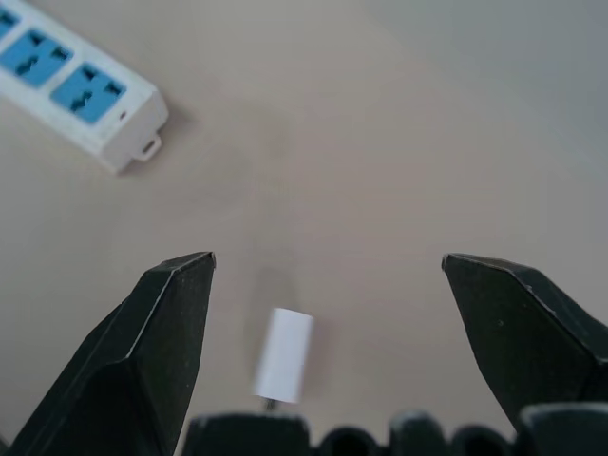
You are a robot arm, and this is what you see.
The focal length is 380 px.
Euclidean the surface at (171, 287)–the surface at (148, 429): 1 in
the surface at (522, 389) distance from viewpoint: 3 in
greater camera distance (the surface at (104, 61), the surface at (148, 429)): the surface at (104, 61)
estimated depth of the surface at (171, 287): 3 in
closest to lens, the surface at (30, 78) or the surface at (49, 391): the surface at (49, 391)
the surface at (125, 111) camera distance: 9 in
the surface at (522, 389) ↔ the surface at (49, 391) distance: 3 in
